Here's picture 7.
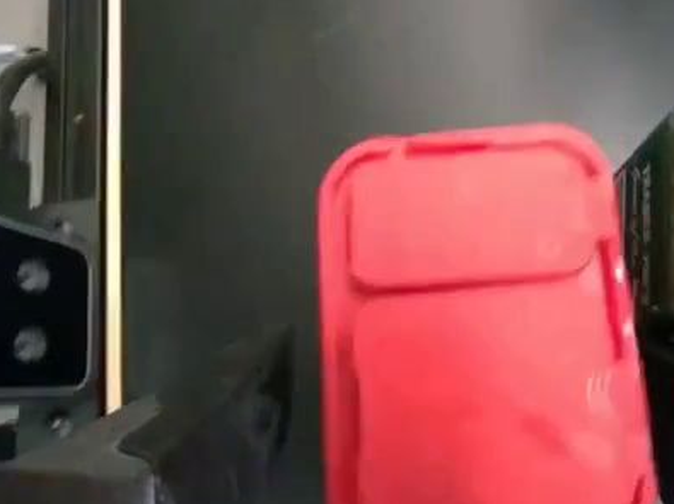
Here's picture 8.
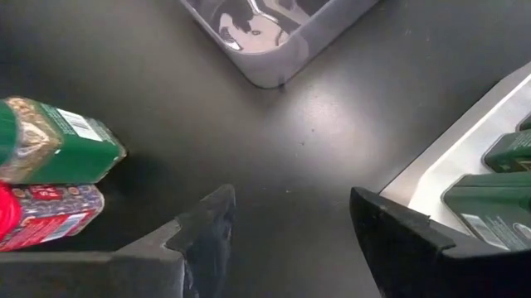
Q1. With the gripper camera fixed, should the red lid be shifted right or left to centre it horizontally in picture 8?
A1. right

